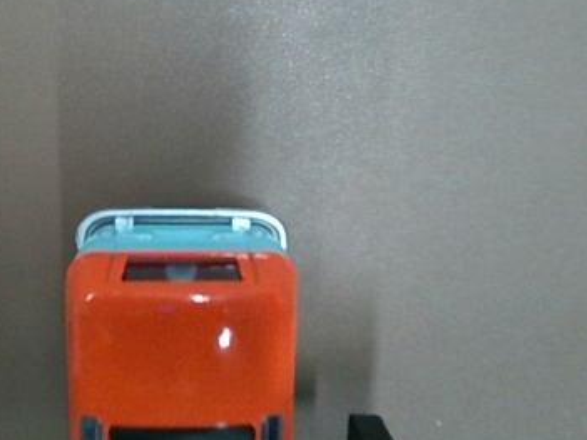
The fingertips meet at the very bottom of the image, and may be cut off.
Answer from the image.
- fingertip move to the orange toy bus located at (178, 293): 1 cm to the right, 5 cm up and 4 cm back
